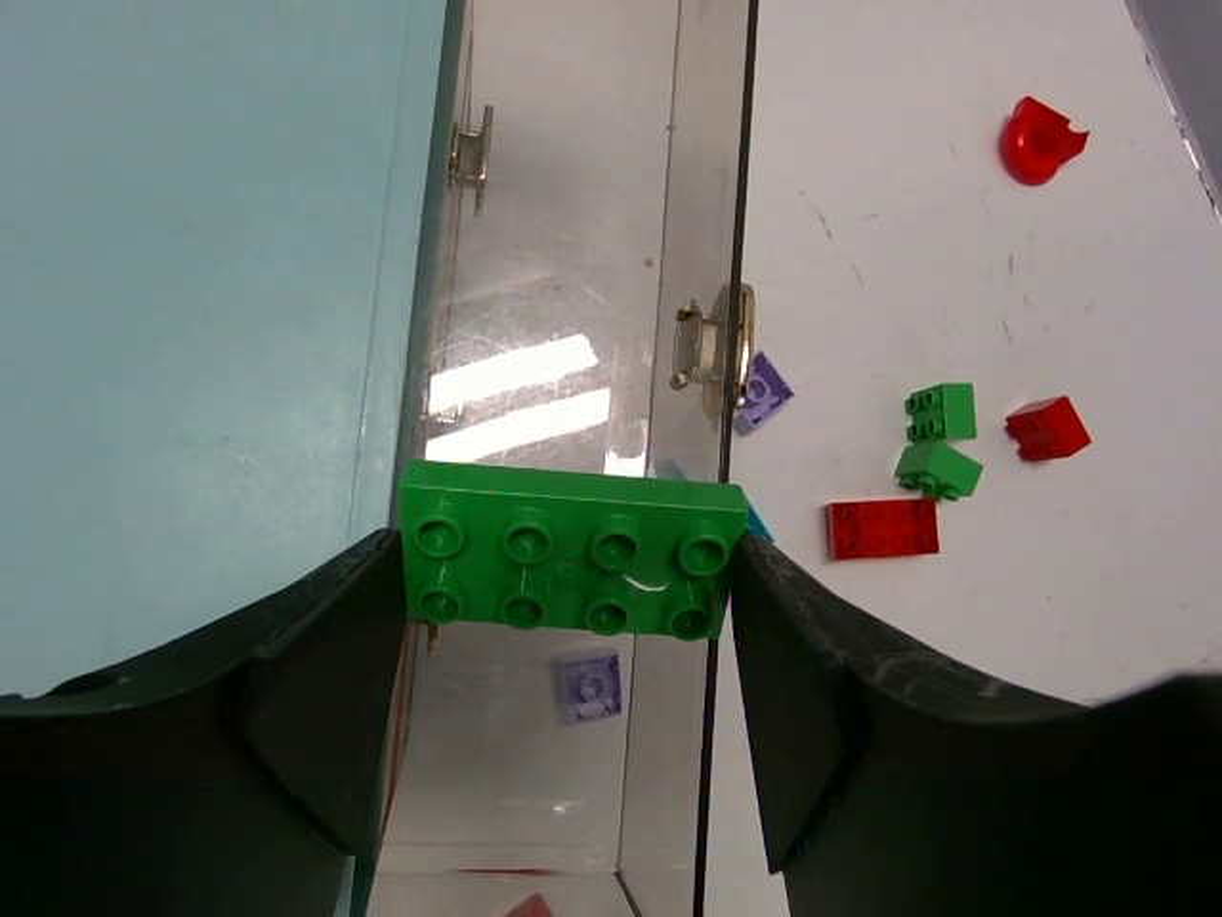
Input: To shift the view from the green lego at (524, 549) toward the small green brick at (930, 469), should the camera pan right or left?
Output: right
Input: If a pointer landed on the green lego at (524, 549) when it was meant for the small green brick at (930, 469), which direction would correct it, right or left?
Output: right
Input: Imagine arms parked at each side of the frame. Which arm, left or right, would need to stretch less to reach the red lego at (875, 526)?
Output: right
